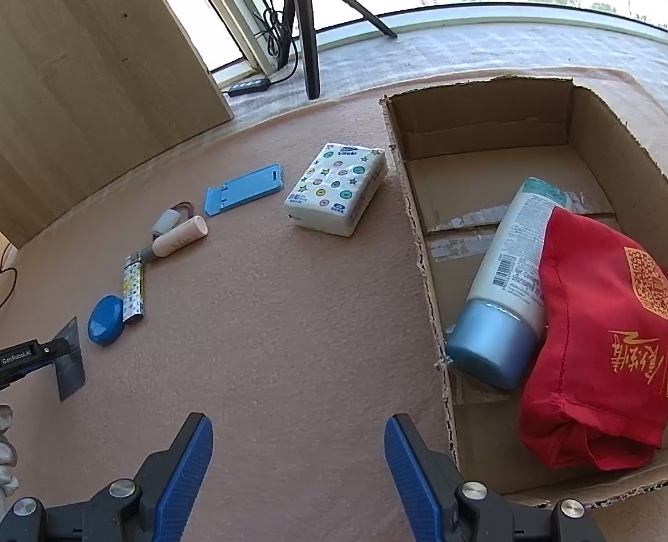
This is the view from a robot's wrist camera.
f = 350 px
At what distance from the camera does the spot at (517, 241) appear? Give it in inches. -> Roughly 7.0 in
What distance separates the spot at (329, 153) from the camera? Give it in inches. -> Roughly 10.7 in
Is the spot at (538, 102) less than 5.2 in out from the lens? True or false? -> False
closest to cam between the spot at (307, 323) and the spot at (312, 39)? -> The spot at (307, 323)
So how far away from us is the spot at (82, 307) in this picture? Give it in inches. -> Roughly 12.7 in
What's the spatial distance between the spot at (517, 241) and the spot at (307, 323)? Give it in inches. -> Roughly 5.5 in
